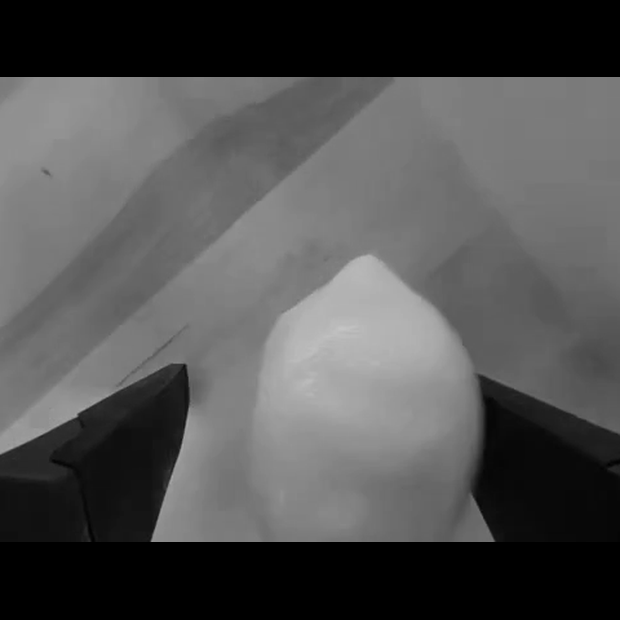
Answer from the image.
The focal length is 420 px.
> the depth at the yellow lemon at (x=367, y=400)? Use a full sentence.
The yellow lemon at (x=367, y=400) has a depth from the camera of 72 millimetres.
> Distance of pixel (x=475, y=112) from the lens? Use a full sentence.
The scene depth at pixel (x=475, y=112) is 107 millimetres.
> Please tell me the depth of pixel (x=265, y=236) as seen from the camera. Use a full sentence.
The distance from the camera to pixel (x=265, y=236) comes out to 107 millimetres.
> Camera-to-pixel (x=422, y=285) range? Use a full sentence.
Pixel (x=422, y=285) appears at a camera distance of 114 millimetres.
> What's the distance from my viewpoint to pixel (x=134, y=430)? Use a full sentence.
Looking through the camera, pixel (x=134, y=430) is about 72 millimetres away.
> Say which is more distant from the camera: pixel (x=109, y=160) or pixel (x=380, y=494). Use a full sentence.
In this photo, of pixel (x=109, y=160) and pixel (x=380, y=494), the more distant one is pixel (x=109, y=160).
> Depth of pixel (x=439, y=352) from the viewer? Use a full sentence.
From the lens, pixel (x=439, y=352) is about 76 millimetres away.
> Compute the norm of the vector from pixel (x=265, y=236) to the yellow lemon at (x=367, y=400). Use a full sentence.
As the crow flies, pixel (x=265, y=236) to the yellow lemon at (x=367, y=400) is 53 millimetres.
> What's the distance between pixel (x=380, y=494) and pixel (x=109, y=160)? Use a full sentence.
As the crow flies, pixel (x=380, y=494) to pixel (x=109, y=160) is 95 millimetres.
